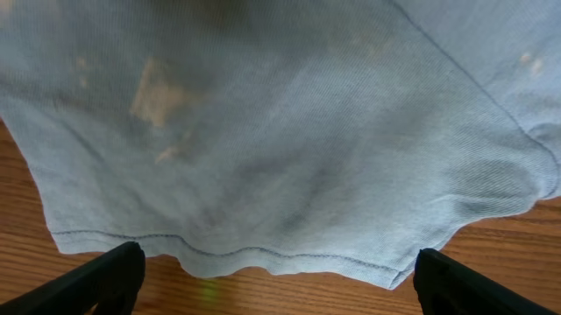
What is the projected distance from the fingertips to the light blue T-shirt @ (287, 136) along the approach direction?
(A) 2.8cm (B) 3.9cm
Answer: (B) 3.9cm
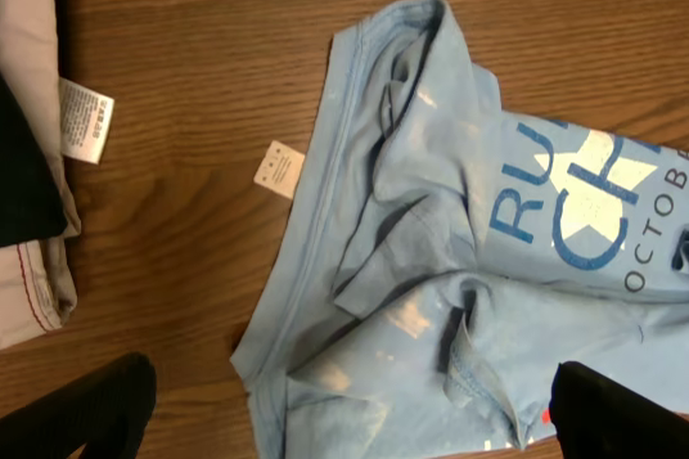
What is the projected distance from the fingertips to the white tag @ (88, 106) along the approach direction?
(A) 41.1cm (B) 15.2cm (C) 9.3cm (D) 25.0cm
Answer: (B) 15.2cm
